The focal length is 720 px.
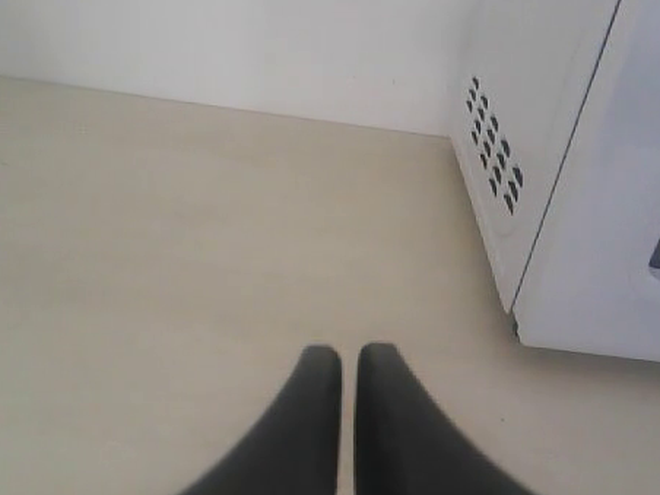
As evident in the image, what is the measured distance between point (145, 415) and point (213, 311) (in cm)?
8.9

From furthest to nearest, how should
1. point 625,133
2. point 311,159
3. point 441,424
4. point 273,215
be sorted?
1. point 311,159
2. point 273,215
3. point 625,133
4. point 441,424

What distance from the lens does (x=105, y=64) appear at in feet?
2.191

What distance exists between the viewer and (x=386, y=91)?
0.672m

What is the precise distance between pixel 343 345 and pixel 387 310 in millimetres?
47

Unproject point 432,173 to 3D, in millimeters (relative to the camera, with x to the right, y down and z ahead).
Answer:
(92, -66, 635)

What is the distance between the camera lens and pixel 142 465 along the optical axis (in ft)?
1.124

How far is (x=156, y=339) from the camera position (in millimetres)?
414

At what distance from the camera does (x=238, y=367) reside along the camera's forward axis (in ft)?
1.323

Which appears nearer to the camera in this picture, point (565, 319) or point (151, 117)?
point (565, 319)

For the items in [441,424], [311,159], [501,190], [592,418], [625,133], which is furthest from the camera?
[311,159]

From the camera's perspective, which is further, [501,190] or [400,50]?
[400,50]

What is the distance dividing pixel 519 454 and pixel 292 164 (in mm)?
328

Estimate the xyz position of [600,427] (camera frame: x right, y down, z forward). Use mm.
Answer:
(150, 99, 398)

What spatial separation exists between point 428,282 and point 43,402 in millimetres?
251

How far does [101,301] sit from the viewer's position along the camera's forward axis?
436 millimetres

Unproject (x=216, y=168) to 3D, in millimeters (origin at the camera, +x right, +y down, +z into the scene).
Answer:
(-93, -65, 592)

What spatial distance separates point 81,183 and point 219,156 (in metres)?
0.116

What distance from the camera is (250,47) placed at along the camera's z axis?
652 millimetres

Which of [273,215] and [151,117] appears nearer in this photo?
[273,215]

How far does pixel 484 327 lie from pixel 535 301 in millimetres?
71

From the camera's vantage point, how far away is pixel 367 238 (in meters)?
0.532

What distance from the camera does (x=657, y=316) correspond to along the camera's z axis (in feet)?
1.325
